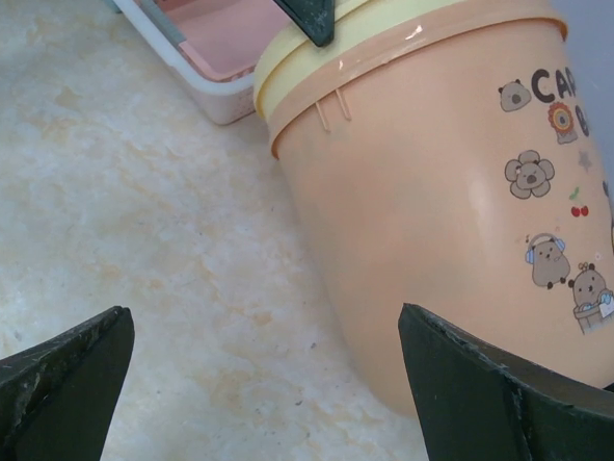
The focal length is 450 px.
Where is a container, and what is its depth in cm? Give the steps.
Pixel: (434, 150)
Endpoints: (309, 239), (599, 158)
Size in the image = sqrt((599 - 309)^2 + (239 - 158)^2) = 301 px
Physical size ≈ 19.8 cm
Distance from the camera = focal length * physical size / size in the image = 450 * 19.8 / 301 = 29.6 cm
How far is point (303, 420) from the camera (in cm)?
41.8
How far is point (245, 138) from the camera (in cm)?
53.7
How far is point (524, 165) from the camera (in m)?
0.270
